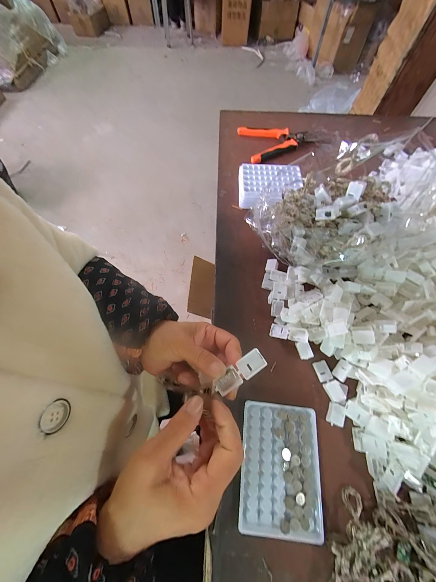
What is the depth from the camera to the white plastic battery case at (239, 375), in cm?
22.0
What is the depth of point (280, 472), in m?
0.265
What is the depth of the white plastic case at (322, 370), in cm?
31.8
